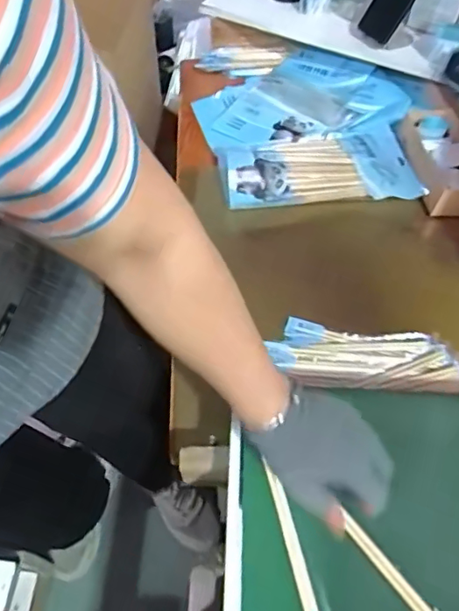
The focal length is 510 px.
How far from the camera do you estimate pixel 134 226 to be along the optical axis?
0.29 meters

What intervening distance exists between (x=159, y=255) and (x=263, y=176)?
58.2cm

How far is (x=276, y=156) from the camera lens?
34.33 inches

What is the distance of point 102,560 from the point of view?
115.9 cm

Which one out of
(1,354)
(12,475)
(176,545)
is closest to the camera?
(1,354)

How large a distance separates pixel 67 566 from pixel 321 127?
0.96m

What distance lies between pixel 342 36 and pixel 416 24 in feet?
0.45

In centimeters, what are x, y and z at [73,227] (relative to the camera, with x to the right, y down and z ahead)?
(-7.9, -4.0, 24.7)

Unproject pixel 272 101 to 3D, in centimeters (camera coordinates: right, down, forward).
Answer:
(8.6, -41.8, 99.7)

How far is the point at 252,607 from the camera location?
61.3 cm

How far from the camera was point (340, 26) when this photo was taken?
38.63 inches

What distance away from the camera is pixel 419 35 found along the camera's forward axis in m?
0.95

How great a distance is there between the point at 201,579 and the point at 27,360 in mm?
343

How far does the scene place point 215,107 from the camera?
1.01 metres

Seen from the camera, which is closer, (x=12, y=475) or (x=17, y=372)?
(x=17, y=372)

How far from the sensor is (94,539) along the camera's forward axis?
1053 millimetres

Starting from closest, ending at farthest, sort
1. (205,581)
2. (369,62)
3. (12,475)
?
(205,581) < (12,475) < (369,62)

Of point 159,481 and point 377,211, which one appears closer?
point 377,211

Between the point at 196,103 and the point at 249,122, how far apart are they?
12.8cm

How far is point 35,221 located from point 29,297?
210mm

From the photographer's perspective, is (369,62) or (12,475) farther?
(369,62)

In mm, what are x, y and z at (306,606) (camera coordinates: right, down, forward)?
(61, 246, 489)

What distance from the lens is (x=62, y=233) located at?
25.0 cm
